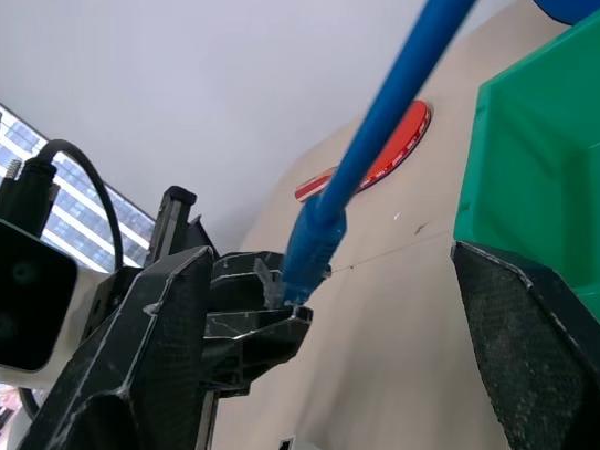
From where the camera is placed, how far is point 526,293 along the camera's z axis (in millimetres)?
72

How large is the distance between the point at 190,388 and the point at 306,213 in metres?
0.04

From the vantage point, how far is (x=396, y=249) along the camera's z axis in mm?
376

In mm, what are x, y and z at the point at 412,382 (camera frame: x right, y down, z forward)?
(68, 95, 268)

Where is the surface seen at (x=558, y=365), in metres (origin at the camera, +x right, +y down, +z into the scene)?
(0.038, 0.020, 0.064)

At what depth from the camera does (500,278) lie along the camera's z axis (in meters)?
0.08

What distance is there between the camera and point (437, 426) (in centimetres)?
23.4

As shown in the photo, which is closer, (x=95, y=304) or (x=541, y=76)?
(x=95, y=304)

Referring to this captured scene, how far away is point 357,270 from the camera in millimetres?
406

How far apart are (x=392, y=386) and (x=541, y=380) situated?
0.23m

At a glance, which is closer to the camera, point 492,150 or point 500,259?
point 500,259

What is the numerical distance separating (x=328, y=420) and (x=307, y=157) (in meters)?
0.54

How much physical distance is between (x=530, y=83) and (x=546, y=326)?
9.98 inches

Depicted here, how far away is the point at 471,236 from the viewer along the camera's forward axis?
0.20m

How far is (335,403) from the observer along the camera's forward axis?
312 millimetres

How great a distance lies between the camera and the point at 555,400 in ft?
0.21

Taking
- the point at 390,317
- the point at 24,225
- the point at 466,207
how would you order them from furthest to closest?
the point at 390,317
the point at 466,207
the point at 24,225

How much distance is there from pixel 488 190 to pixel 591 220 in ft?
0.23

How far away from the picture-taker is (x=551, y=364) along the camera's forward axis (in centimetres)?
6.6

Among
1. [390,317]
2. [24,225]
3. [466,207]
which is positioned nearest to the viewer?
[24,225]

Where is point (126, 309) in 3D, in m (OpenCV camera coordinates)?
(-0.027, 0.013, 0.068)

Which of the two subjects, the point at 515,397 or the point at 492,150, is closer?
the point at 515,397

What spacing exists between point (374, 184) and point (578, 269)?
28.5 centimetres
